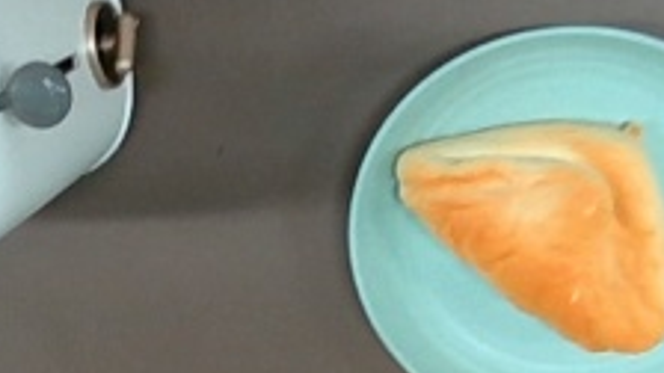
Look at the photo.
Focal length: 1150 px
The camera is 515 mm above the table.
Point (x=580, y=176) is 35 mm above the table.
